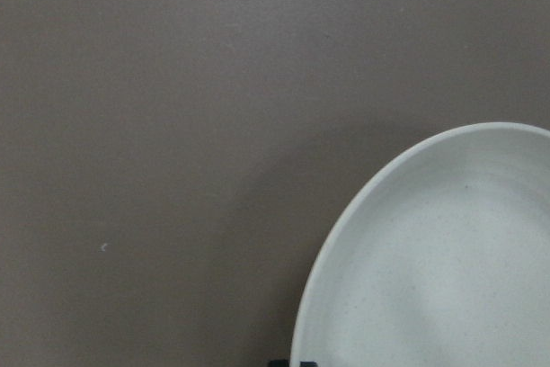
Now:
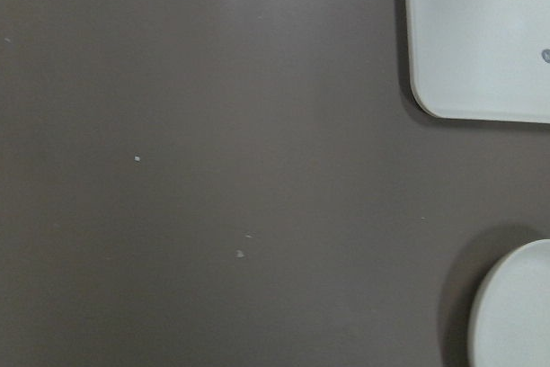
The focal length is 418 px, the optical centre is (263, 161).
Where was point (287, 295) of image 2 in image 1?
out of view
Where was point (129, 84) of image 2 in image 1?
out of view
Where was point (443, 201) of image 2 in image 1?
out of view
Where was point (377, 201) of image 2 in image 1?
out of view
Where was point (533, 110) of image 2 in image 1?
out of view
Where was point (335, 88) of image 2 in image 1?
out of view
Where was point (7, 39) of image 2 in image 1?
out of view
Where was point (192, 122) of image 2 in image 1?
out of view
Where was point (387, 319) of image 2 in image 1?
out of view
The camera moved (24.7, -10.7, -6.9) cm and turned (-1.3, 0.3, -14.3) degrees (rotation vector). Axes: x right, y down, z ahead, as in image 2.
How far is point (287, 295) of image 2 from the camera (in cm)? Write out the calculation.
In image 1: out of view, so can't triangulate
Depth by eye ≈ 35.1 cm
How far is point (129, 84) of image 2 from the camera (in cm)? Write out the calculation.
In image 1: out of view, so can't triangulate
Depth by eye ≈ 31.6 cm
